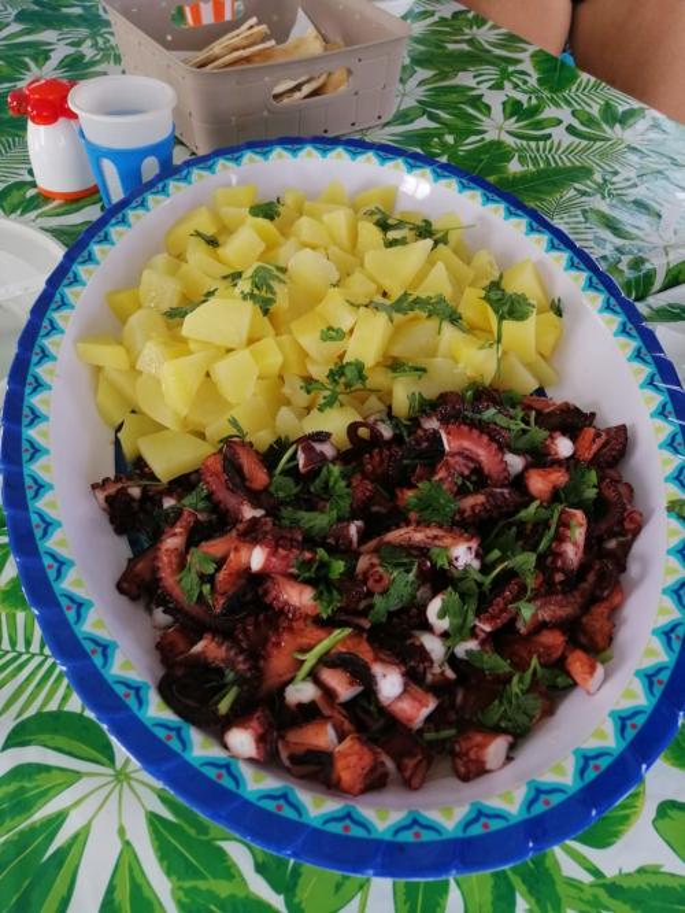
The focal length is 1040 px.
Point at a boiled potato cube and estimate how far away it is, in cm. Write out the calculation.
Pixel: (173, 453)
Edges: (140, 451), (213, 453)
Size in pixels = √((213 - 140)² + (453 - 451)²) = 73 px
Real size ≈ 3.8 cm
Distance from the camera = focal length × real size / size in pixels = 1040 × 3.8 / 73 = 54.1 cm
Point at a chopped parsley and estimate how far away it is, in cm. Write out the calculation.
Pixel: (432, 503)
Edges: (414, 494), (452, 516)
Size in pixels = √((452 - 414)² + (516 - 494)²) = 44 px
Real size ≈ 2.1 cm
Distance from the camera = focal length × real size / size in pixels = 1040 × 2.1 / 44 = 49.6 cm
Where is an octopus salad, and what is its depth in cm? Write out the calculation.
Pixel: (385, 584)
Edges: (155, 629), (636, 535)
Size in pixels = √((636 - 155)² + (629 - 535)²) = 490 px
Real size ≈ 22.4 cm
Distance from the camera = focal length × real size / size in pixels = 1040 × 22.4 / 490 = 47.5 cm
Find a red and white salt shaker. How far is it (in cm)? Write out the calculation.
Pixel: (54, 139)
Edges: (33, 80), (74, 199)
Size in pixels = √((74 - 33)² + (199 - 80)²) = 126 px
Real size ≈ 8.4 cm
Distance from the camera = focal length × real size / size in pixels = 1040 × 8.4 / 126 = 69.3 cm
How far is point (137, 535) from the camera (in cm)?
51.5
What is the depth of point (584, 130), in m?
0.847
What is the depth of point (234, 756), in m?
0.421
